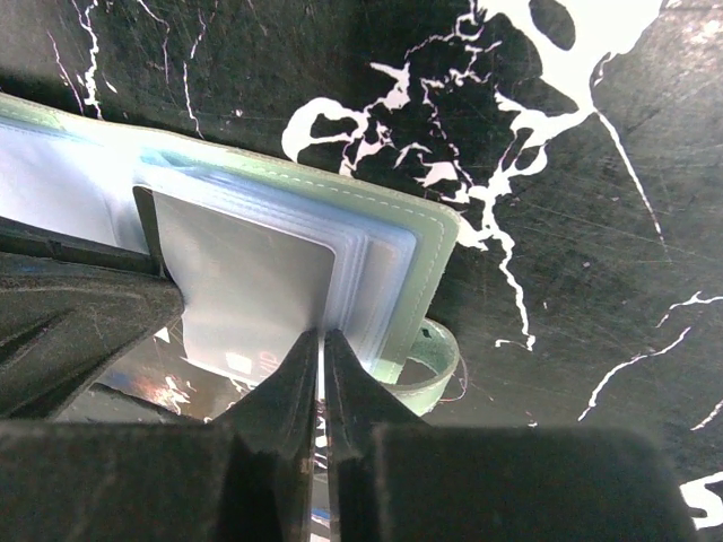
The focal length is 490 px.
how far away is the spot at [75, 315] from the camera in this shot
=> Somewhere near 0.119 m.
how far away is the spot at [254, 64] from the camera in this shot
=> Somewhere near 0.099 m.
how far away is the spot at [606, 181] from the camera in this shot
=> Somewhere near 0.098 m.
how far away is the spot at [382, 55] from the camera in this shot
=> Somewhere near 0.091 m.
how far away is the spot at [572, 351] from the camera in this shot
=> Somewhere near 0.138 m.
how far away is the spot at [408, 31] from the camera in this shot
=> Somewhere near 0.087 m.
